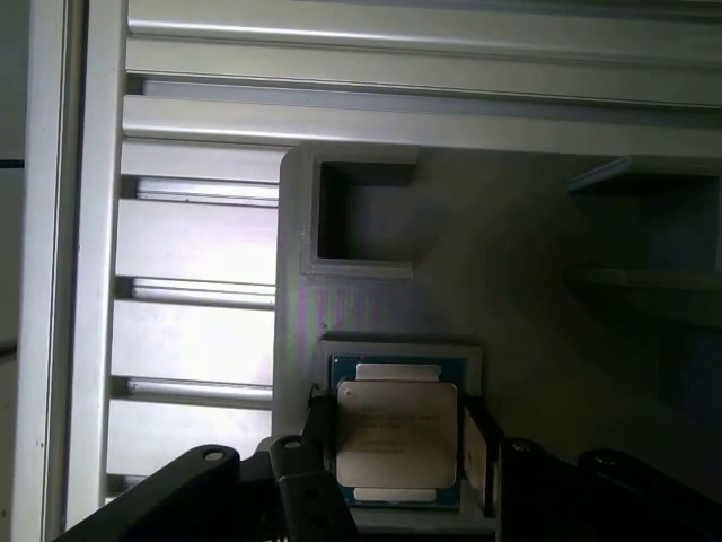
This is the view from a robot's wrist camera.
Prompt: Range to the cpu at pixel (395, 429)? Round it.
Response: Roughly 15 centimeters.

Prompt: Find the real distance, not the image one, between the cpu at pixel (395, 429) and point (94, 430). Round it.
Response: Roughly 12 centimeters.

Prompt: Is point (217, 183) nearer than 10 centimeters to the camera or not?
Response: No.

